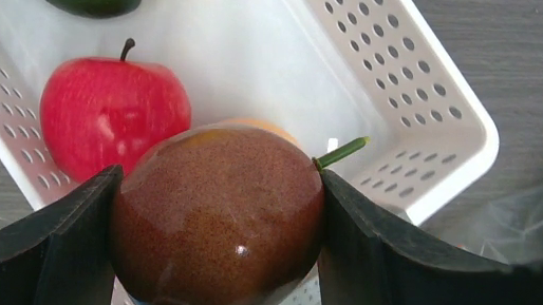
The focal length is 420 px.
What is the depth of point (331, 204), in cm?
11.4
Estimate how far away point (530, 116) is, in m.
0.300
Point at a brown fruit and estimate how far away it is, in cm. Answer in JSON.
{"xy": [217, 223], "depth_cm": 10.0}
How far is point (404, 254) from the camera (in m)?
0.072
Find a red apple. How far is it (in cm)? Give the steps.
Pixel: (107, 108)
Edge pixels: (50, 152), (164, 68)
Span in the image = √((164 - 50)² + (152 - 68)²) = 142 px
Physical span ≈ 7.2 cm
Depth = focal length × physical span / span in the image = 420 × 7.2 / 142 = 21.3 cm
